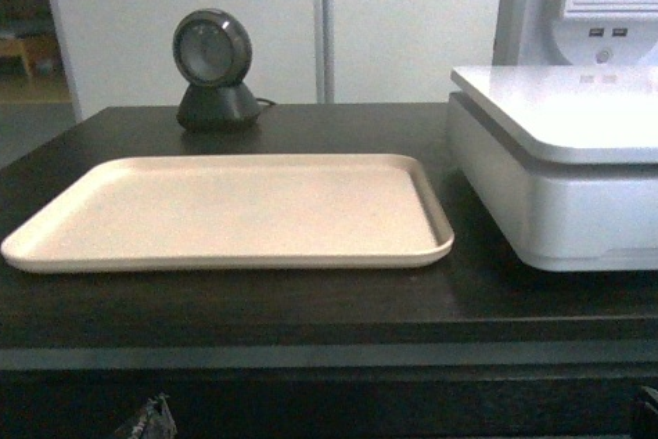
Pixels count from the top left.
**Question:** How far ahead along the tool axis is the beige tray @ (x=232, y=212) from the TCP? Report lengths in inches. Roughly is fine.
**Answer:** approximately 14 inches

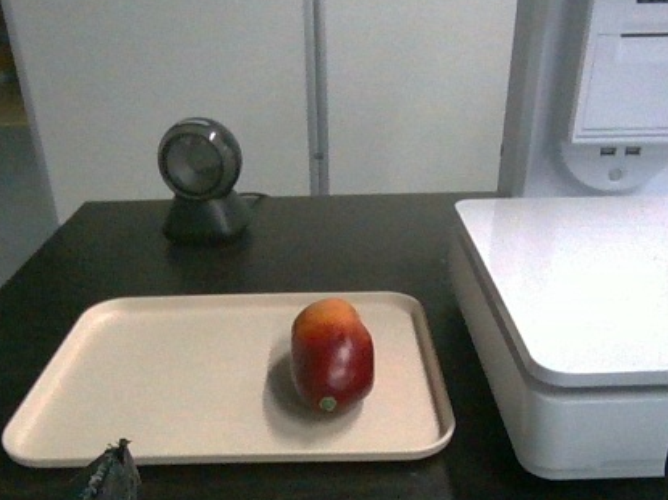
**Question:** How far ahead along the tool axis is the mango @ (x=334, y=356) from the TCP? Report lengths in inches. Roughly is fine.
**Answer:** approximately 11 inches

